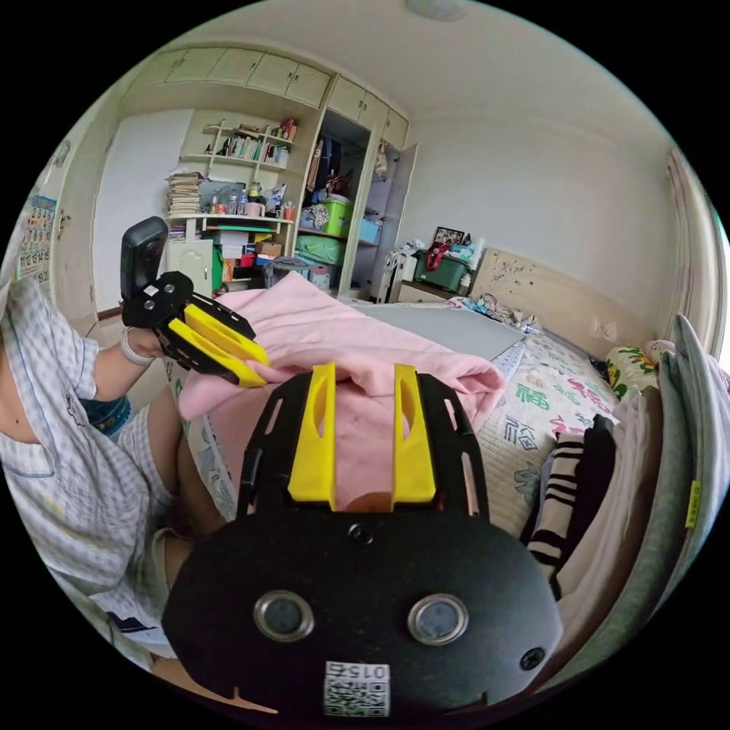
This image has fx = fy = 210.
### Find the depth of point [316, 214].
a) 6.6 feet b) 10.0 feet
a

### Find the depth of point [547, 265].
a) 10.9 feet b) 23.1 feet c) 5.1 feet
c

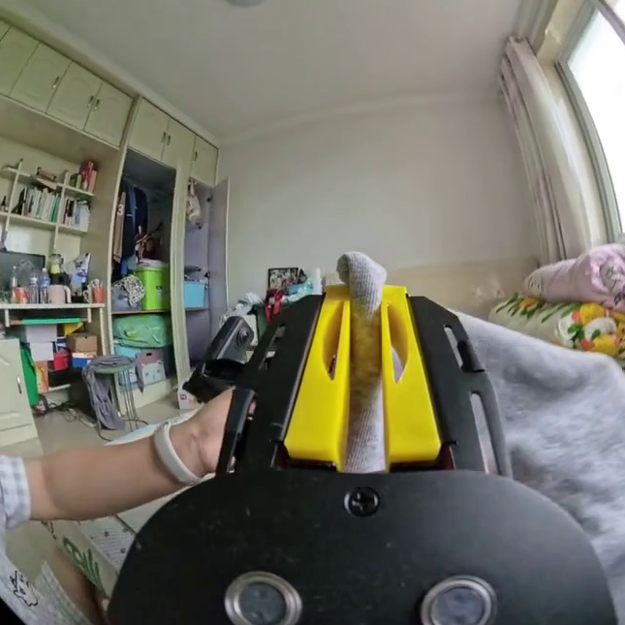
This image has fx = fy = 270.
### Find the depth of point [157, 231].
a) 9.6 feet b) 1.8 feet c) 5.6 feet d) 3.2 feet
a

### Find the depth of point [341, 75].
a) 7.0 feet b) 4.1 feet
a

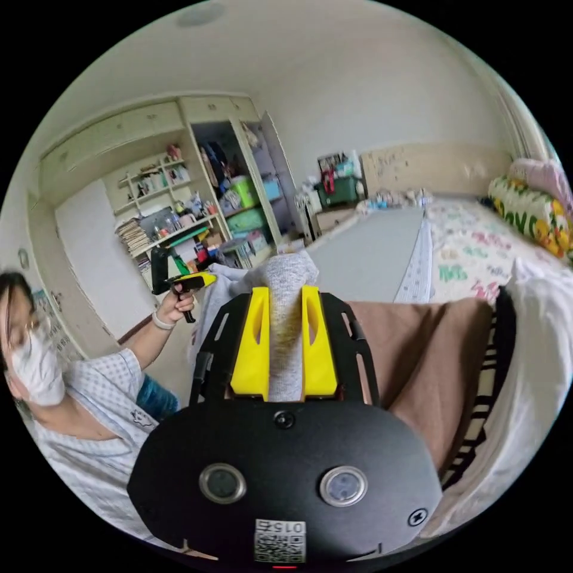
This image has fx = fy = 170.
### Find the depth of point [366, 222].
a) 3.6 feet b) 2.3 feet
a

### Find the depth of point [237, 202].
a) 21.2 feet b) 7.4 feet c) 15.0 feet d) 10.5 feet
b

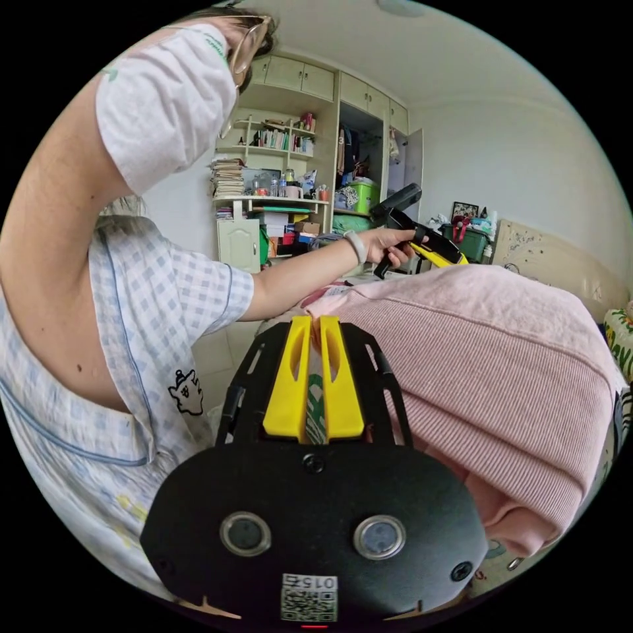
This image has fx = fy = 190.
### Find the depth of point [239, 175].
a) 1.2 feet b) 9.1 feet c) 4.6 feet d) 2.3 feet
c

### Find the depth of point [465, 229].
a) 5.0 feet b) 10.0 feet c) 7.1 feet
a

